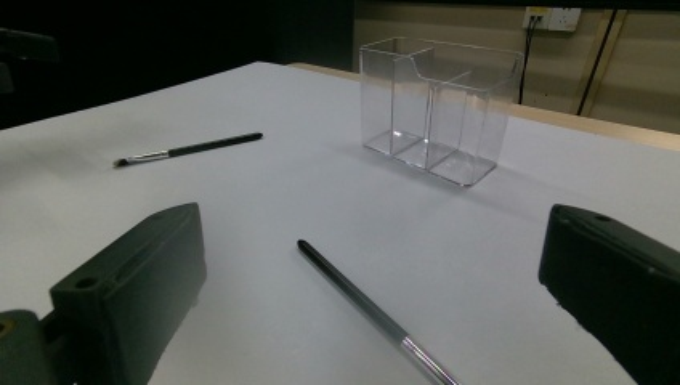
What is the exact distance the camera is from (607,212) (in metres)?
0.26

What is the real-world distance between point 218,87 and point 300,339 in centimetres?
49.5

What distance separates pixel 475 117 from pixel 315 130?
0.20 meters

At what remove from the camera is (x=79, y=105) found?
770 millimetres

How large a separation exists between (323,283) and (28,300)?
0.19 metres

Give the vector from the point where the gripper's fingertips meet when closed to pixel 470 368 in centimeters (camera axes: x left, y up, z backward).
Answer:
(-5.5, -7.9, -5.6)

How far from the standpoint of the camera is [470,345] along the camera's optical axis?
17.8cm

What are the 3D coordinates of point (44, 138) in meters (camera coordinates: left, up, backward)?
(0.369, 0.066, -0.433)

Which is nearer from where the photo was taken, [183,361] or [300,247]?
[183,361]

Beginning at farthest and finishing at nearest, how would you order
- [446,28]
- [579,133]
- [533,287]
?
[446,28] > [579,133] > [533,287]

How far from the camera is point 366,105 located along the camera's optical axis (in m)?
0.34

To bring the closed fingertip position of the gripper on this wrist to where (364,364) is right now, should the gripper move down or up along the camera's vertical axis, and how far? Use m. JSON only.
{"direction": "down", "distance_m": 0.080}

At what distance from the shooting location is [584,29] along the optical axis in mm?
1164

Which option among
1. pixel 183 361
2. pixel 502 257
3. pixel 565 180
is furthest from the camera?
pixel 565 180

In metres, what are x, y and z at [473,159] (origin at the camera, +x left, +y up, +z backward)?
(-0.108, 0.026, -0.280)

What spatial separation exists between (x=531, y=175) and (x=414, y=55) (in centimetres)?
14.8

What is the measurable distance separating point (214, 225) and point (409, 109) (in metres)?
0.19

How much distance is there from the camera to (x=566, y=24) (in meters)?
1.18

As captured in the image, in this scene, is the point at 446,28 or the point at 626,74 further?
the point at 446,28

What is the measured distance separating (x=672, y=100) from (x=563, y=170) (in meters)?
1.20

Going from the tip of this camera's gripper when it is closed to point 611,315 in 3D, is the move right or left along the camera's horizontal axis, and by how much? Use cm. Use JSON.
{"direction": "right", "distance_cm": 4.7}

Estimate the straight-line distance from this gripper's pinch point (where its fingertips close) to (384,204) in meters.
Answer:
0.17

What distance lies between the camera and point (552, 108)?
1329mm

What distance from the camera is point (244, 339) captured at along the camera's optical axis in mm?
188

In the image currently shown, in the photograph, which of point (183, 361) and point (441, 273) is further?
point (441, 273)

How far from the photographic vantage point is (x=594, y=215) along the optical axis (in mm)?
81

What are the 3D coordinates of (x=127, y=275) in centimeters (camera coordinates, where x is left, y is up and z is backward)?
(3.6, -1.4, -5.9)
